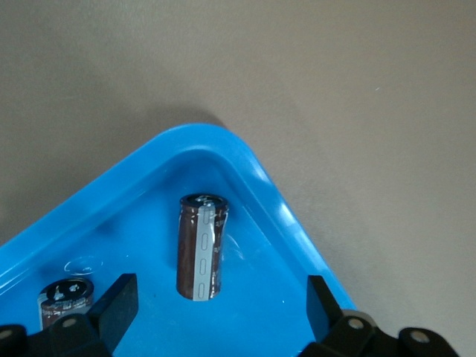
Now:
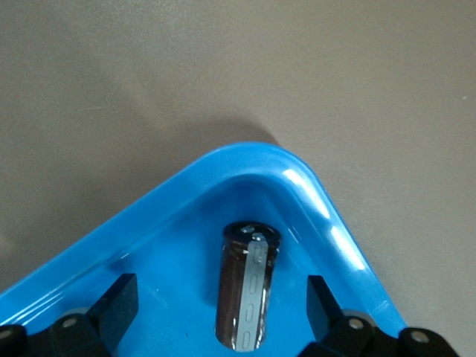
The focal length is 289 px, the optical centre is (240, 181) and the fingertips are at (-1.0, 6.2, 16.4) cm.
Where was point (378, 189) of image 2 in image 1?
[313, 165]
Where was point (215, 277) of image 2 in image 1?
[175, 242]
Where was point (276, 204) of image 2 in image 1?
[225, 178]
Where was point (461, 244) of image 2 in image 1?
[384, 211]
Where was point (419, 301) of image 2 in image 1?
[353, 261]
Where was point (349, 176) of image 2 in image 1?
[287, 154]
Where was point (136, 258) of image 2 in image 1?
[107, 226]
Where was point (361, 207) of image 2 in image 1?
[299, 181]
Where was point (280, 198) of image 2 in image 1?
[227, 172]
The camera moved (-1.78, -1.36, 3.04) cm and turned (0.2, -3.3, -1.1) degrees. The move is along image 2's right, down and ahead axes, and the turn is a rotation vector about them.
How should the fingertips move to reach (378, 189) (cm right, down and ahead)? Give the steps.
Match in image 1: (313, 165)
Lens distortion: small
Without the rotation = (313, 165) rotated by (-0.2, 3.3, 1.1) degrees = (331, 167)
Shift in x = 331 - 378 = -47 px
Pixels from centre = 331 - 240 = 91 px
Depth = (focal length * move right - pixels from centre * move ahead) / shift = (289 * (-1.78) - 91 * 3.04) / (-47) = (-514.42 - 276.64) / (-47) = -791.06 / (-47) = 16.8 cm
Right of the camera = (x - centre x) * depth / focal length = (378 - 240) * 16.8 / 289 = 8.0 cm
Down from the camera = (y - centre y) * depth / focal length = (189 - 181) * 16.8 / 289 = 0.5 cm
Offset = (right, down, depth) - fingertips = (8.0, 0.5, 16.8) - (-1.0, 6.2, 16.4) = (9.0, -5.7, 0.4) cm
Would the fingertips close on that exact spot? no
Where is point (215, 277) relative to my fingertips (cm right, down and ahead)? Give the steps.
Match in image 1: (175, 242)
Lens distortion: small
Without the rotation = (175, 242) rotated by (-0.2, 3.3, 1.1) degrees = (191, 241)
Shift in y = 241 - 277 = -36 px
Pixels from centre = 241 - 181 = 60 px
Depth = (focal length * move down - pixels from centre * move ahead) / shift = (289 * (-1.36) - 60 * 3.04) / (-36) = (-393.04 - 182.4) / (-36) = -575.44 / (-36) = 16.0 cm
Right of the camera = (x - centre x) * depth / focal length = (215 - 240) * 16.0 / 289 = -1.4 cm
Down from the camera = (y - centre y) * depth / focal length = (277 - 181) * 16.0 / 289 = 5.3 cm
Offset = (right, down, depth) - fingertips = (-1.4, 5.3, 16.0) - (-1.0, 6.2, 16.4) = (-0.4, -0.9, -0.4) cm
Would the fingertips close on that exact spot? yes
